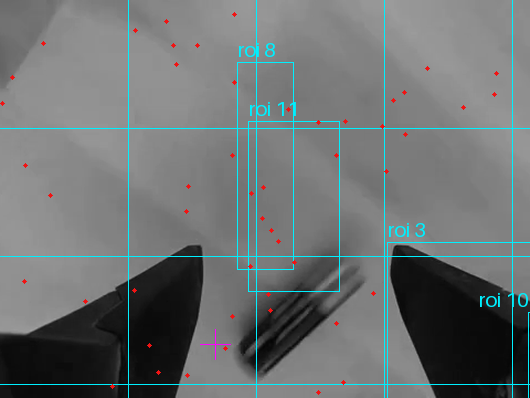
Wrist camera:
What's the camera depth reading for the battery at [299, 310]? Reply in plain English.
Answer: The picture puts the battery at [299, 310] at a depth of 120 millimeters.
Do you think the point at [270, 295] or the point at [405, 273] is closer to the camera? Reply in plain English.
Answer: For the point at [270, 295] versus the point at [405, 273], closer to the camera is the point at [405, 273].
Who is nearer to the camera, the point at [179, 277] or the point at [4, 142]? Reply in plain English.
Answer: Comparing the point at [179, 277] and the point at [4, 142], the smaller distance from the camera belongs to the point at [179, 277].
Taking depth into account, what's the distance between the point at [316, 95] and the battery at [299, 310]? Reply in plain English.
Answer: The point at [316, 95] and the battery at [299, 310] are 69 millimeters apart.
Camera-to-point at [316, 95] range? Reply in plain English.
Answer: Relative to the camera, the point at [316, 95] sits at a depth of 109 millimeters.
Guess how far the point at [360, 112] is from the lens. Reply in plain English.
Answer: The scene depth at the point at [360, 112] is 111 millimeters.
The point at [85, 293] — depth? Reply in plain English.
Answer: The depth of the point at [85, 293] is 119 millimeters.
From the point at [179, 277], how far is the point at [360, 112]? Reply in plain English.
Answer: Between the point at [179, 277] and the point at [360, 112], the distance is 73 millimeters.
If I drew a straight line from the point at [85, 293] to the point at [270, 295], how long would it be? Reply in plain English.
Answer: Straight-line distance, the point at [85, 293] to the point at [270, 295]: 62 millimeters.
